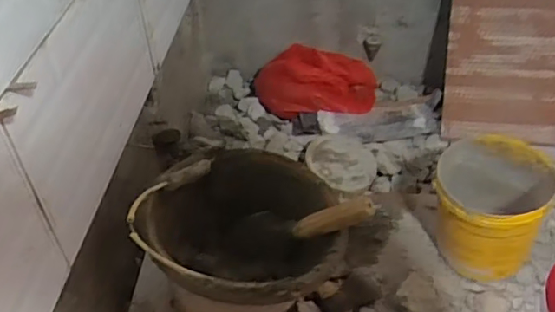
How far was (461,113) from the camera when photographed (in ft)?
4.094

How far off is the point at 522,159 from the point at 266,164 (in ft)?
1.531

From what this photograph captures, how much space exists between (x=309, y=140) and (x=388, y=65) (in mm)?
293

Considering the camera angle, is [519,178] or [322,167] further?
[322,167]

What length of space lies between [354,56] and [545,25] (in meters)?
0.442

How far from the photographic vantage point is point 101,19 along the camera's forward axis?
779mm

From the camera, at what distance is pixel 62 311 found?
709 mm

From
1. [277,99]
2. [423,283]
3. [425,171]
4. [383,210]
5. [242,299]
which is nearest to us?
[242,299]

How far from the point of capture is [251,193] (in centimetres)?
88.9

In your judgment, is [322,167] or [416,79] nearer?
[322,167]

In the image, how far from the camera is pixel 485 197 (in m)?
1.039

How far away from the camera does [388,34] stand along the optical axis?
135.6cm

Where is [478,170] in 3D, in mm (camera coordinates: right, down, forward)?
(366, 26, 1020)

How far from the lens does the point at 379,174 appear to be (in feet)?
4.082

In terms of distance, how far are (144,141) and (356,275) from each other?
47.8cm

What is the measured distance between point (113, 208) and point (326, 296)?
0.386 meters

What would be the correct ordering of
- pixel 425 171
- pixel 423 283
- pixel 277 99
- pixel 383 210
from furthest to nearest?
pixel 277 99, pixel 425 171, pixel 383 210, pixel 423 283

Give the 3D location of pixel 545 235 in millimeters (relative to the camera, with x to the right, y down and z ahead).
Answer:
(529, 157, 1108)

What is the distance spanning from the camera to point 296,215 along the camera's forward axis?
0.904 metres

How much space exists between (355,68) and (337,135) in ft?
0.605

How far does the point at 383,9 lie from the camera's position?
131.8cm

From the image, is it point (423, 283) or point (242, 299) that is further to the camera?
point (423, 283)

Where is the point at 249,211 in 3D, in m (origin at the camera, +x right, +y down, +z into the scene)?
(-0.045, 0.088, 0.896)
